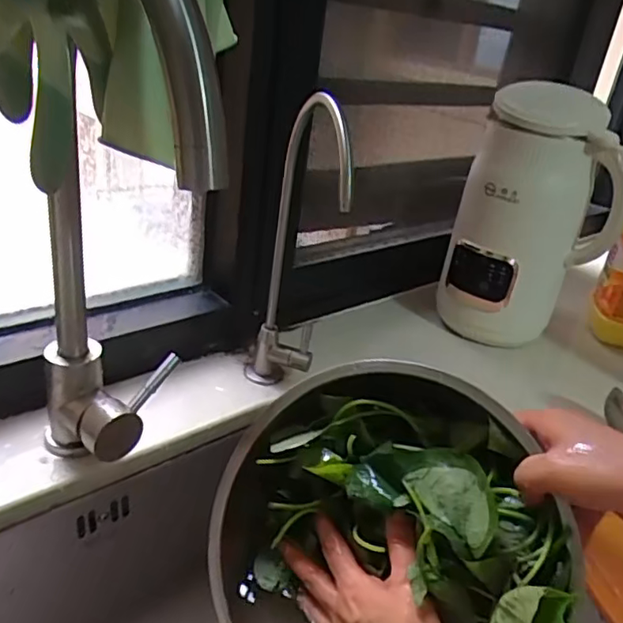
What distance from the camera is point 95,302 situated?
1.985 feet

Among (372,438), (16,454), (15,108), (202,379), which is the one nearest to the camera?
(15,108)

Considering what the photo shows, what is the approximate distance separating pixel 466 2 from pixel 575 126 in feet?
0.789

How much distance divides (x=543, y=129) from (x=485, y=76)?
0.527 m

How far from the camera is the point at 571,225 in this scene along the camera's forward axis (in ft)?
2.372

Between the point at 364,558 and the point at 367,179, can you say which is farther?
the point at 367,179

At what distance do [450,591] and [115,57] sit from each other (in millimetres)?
365

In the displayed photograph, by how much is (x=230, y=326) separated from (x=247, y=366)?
0.057 metres

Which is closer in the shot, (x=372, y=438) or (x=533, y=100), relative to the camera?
(x=372, y=438)

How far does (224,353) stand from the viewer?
2.209ft

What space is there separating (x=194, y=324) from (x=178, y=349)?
3.3 cm

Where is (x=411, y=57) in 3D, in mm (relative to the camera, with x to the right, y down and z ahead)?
(163, -415, 944)

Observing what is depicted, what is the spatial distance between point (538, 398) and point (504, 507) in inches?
14.85

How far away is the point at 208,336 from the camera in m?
0.664

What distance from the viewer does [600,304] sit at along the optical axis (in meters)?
0.836

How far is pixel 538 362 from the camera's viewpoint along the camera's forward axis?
751 mm

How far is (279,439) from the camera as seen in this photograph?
17.43 inches

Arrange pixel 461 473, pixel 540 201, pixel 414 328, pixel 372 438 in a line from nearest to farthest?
pixel 461 473 → pixel 372 438 → pixel 540 201 → pixel 414 328

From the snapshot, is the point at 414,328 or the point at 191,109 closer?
the point at 191,109

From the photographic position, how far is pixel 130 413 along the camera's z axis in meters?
0.464

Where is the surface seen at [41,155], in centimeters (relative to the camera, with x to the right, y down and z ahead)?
(-13.6, -7.9, 29.2)

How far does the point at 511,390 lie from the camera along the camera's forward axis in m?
0.720

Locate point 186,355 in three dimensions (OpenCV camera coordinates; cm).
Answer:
(-14.0, 4.9, 65.2)
